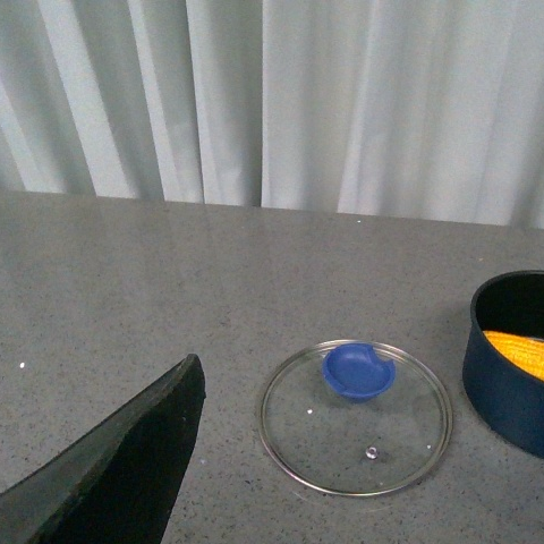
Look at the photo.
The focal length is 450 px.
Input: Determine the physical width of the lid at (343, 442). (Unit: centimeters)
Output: ~11.8 cm.
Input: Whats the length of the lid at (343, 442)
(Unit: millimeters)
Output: ~166 mm.
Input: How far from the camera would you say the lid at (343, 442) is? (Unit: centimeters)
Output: ~37.3 cm.
